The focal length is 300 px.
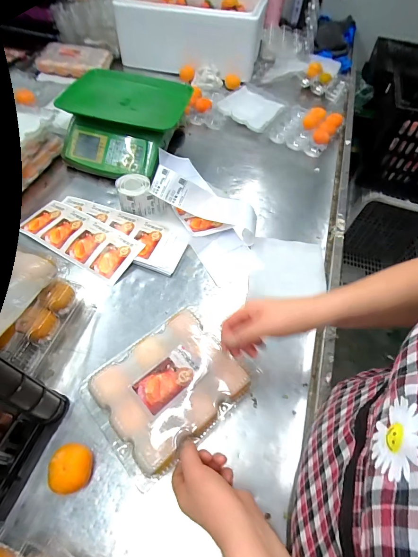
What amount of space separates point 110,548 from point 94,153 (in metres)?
0.73

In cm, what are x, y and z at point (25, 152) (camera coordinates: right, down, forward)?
(-41.7, -28.5, 68.5)

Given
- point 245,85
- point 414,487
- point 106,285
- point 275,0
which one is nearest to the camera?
point 414,487

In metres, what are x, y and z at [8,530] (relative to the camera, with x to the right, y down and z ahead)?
(-0.247, 0.310, 0.371)

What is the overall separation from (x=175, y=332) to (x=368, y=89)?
4.315 ft

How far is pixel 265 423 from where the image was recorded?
454 mm

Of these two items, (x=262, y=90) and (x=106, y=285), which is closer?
(x=106, y=285)

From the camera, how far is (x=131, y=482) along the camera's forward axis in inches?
15.69

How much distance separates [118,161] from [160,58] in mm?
731

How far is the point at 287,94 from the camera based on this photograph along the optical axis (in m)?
1.09

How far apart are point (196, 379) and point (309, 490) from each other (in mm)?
185

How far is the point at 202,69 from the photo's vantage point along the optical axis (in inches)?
39.76

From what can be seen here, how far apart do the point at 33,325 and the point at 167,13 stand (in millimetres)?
1024

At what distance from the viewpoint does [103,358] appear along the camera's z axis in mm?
493

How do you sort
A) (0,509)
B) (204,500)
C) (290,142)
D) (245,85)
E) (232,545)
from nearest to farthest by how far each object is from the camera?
1. (232,545)
2. (204,500)
3. (0,509)
4. (290,142)
5. (245,85)

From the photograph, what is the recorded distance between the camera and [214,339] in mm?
478

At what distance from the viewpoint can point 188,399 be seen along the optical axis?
0.41 meters

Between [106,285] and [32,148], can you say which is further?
[32,148]

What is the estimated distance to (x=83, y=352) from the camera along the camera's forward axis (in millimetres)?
502

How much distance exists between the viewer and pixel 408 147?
102.2cm

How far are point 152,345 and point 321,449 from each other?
25.9 centimetres

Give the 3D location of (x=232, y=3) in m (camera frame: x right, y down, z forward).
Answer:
(0.088, -1.033, 1.132)

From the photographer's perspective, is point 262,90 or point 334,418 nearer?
point 334,418
